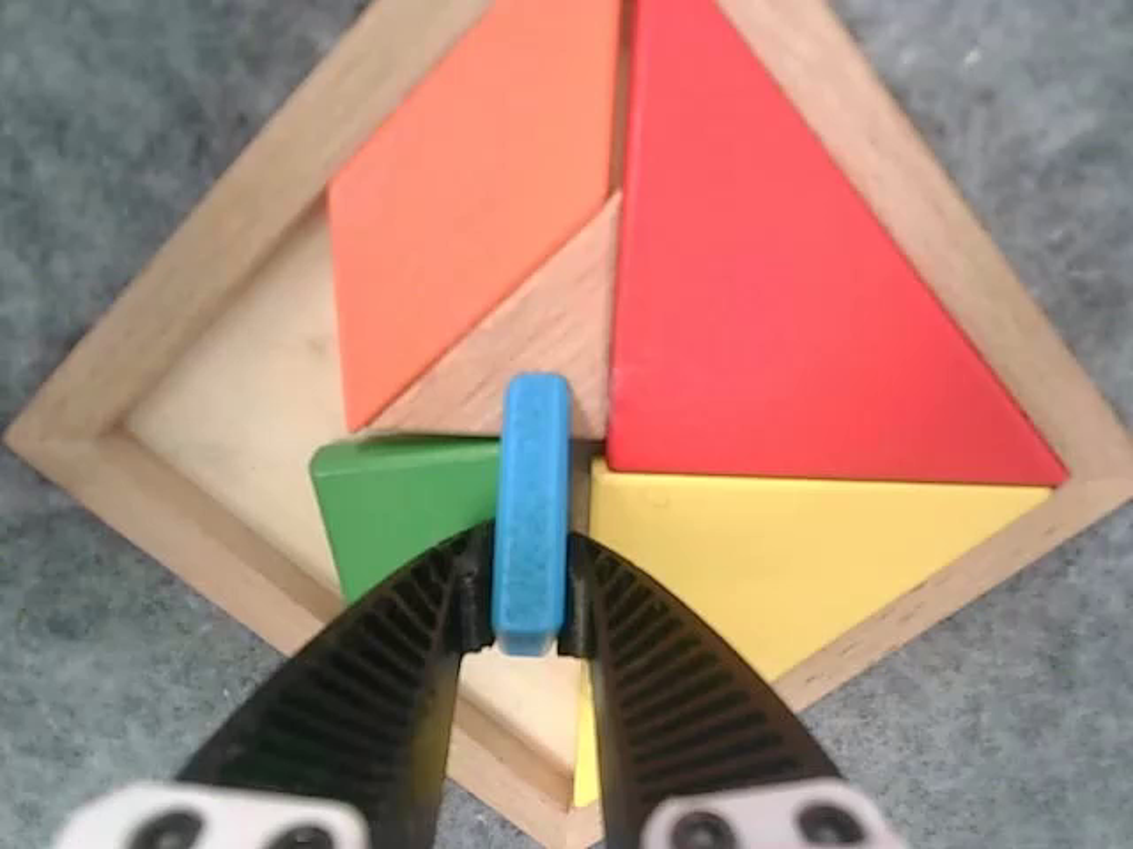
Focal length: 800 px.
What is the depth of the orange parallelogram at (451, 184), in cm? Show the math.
Physical span ≈ 2.6 cm
Edge pixels: (384, 123), (540, 266)
Apparent span = √((540 − 384)² + (266 − 123)²) = 212 px
Depth = focal length × physical span ÷ apparent span = 800 × 2.6 ÷ 212 = 9.8 cm
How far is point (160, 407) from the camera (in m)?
0.12
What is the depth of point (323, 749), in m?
0.08
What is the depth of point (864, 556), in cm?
12.3
